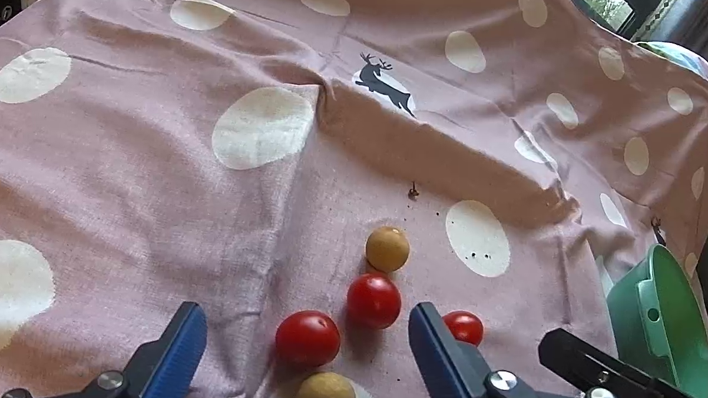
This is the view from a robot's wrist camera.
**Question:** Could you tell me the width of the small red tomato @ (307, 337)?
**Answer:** 3.0 cm.

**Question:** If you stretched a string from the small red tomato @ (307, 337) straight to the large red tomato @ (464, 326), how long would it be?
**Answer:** 9.3 cm.

